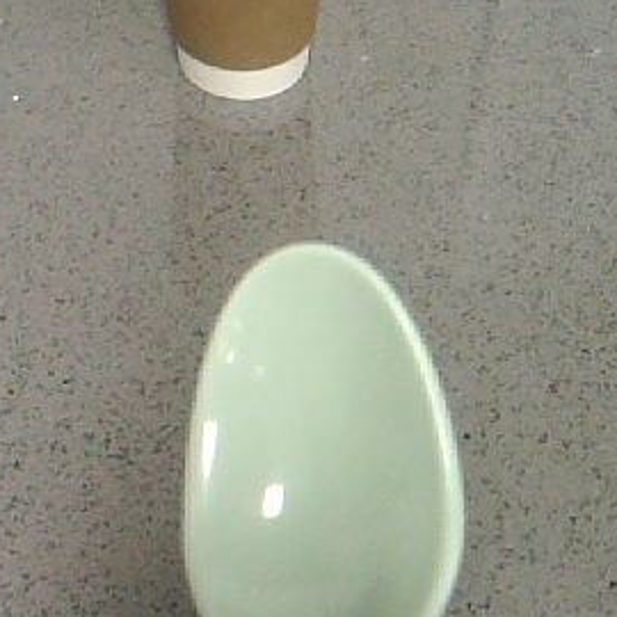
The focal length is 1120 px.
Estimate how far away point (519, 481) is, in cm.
40.0
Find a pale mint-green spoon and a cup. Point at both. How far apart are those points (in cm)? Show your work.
Pale mint-green spoon: pixel (323, 487), depth ≈ 12.7 cm
Cup: pixel (241, 30), depth ≈ 46.6 cm
Offset across the image ≈ 18.8 cm
Depth offset = 46.6 - 12.7 = 33.9 cm
Distance = √(offset across the image² + depth offset²) = √(18.8² + 33.9²) = 38.8 cm
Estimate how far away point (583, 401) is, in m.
0.419
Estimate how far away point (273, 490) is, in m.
0.128
